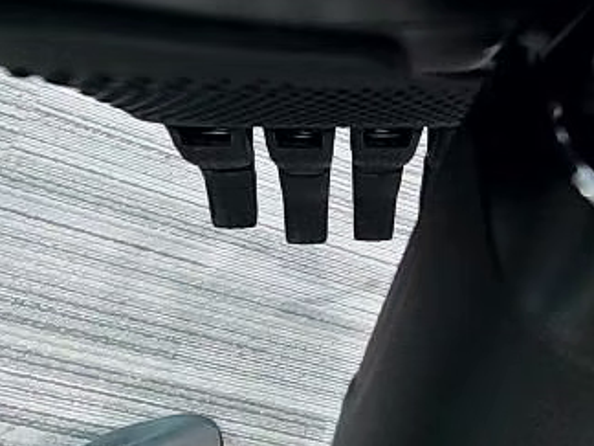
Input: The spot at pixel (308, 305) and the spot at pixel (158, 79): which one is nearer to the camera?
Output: spot at pixel (158, 79)
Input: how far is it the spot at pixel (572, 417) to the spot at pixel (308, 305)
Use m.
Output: 0.595
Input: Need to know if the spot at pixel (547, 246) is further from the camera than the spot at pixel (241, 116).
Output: nope
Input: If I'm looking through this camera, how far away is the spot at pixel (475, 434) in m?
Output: 0.072
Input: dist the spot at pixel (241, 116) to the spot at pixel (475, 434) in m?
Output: 0.062
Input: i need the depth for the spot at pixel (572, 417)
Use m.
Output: 0.063
